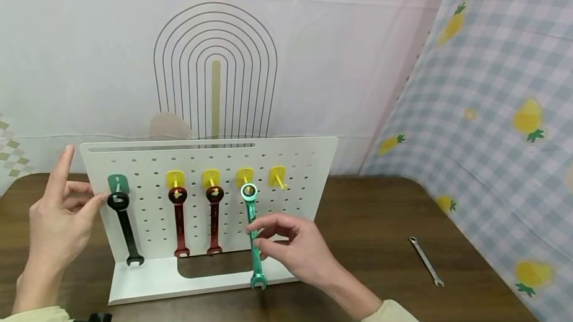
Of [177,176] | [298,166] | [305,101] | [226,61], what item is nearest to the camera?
[177,176]

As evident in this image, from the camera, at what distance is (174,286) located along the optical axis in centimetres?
47.0

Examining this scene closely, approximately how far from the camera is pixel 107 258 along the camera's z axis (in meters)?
0.512

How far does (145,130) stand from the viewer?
619 mm

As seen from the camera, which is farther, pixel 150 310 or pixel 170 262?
pixel 170 262

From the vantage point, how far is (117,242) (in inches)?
17.56

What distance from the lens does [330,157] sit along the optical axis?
1.580 feet

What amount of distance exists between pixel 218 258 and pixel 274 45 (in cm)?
45.8

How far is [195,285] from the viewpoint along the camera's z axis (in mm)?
476

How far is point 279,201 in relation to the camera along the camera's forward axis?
1.685 feet

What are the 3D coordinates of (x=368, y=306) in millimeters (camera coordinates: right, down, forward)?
(97, 193, 367)

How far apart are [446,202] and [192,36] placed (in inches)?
27.96

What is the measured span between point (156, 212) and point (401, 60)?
1.934ft

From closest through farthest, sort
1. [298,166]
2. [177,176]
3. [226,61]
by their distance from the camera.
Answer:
[177,176], [298,166], [226,61]

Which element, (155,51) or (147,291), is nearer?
(147,291)

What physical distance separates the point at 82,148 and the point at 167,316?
30.8cm

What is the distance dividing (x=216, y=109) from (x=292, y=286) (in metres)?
0.419

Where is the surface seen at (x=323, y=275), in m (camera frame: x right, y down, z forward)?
(0.045, 0.156, 0.371)

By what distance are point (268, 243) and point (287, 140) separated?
0.165 metres

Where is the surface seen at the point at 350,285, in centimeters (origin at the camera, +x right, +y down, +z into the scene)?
(7.7, 16.8, 37.0)

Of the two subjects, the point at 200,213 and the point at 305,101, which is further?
the point at 305,101

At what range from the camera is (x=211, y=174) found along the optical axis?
1.426 feet

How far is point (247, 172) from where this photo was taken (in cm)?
45.2
